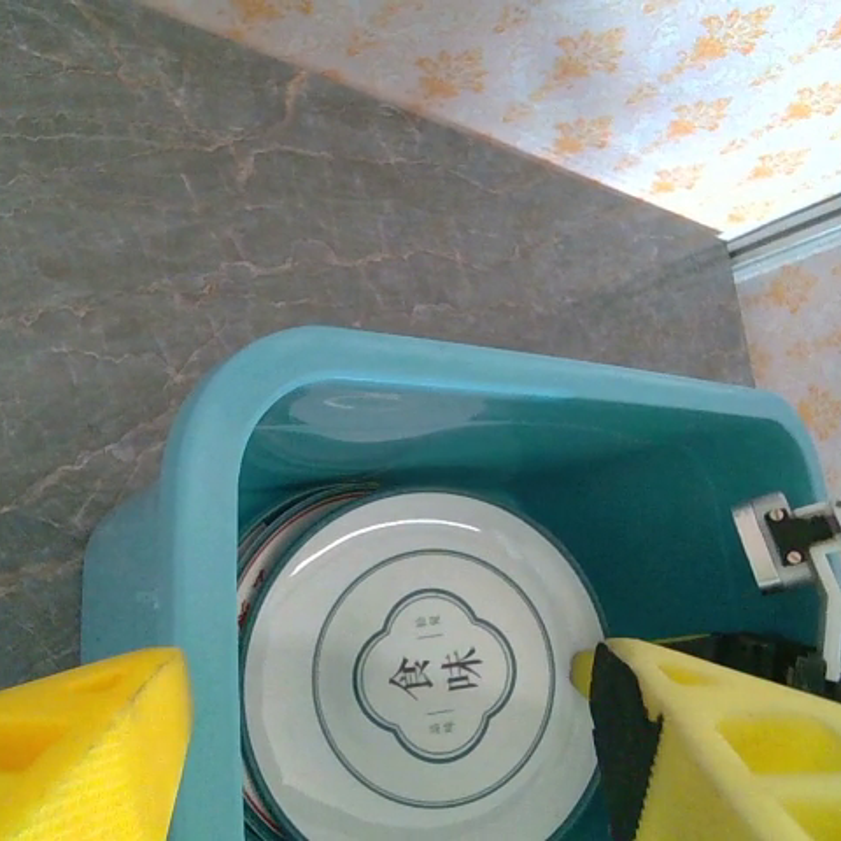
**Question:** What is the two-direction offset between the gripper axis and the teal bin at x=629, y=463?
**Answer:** 13.8 centimeters right and 12.3 centimeters down

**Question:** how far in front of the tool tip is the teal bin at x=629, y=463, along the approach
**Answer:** 28.1 centimeters

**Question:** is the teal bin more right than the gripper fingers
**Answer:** yes

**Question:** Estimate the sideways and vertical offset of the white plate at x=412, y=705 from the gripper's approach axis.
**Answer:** 1.0 centimeters right and 17.9 centimeters down

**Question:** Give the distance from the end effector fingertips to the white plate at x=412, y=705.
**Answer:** 23.7 centimeters

